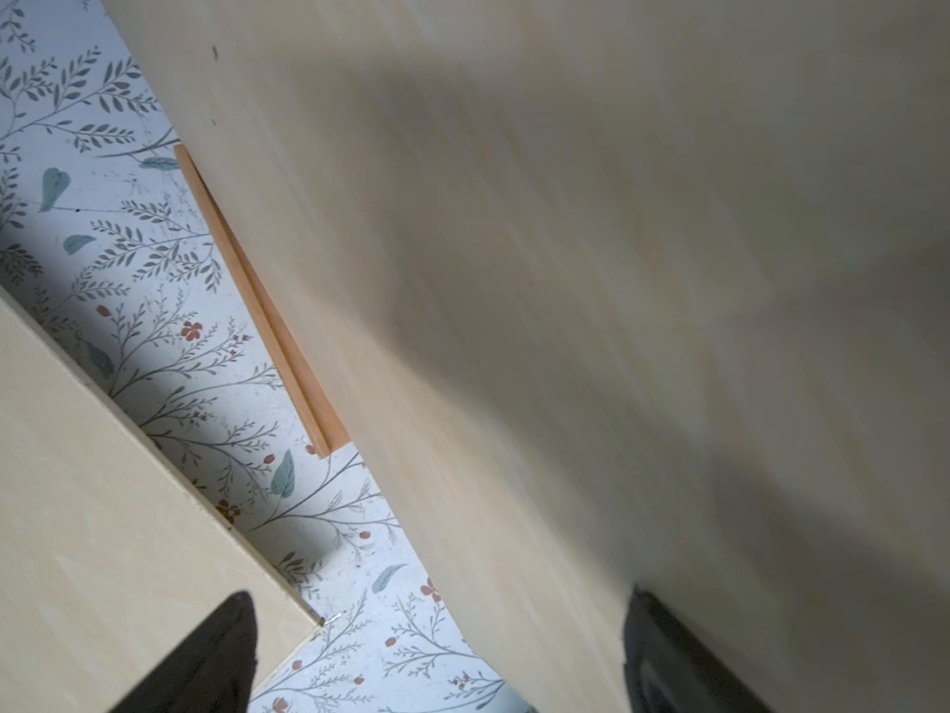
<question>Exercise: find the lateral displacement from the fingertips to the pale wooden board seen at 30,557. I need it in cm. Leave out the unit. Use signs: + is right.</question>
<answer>-26</answer>
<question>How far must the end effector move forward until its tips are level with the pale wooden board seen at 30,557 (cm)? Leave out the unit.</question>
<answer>13</answer>
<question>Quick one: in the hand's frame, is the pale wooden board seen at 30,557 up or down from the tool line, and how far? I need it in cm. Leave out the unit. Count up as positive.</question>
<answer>-13</answer>
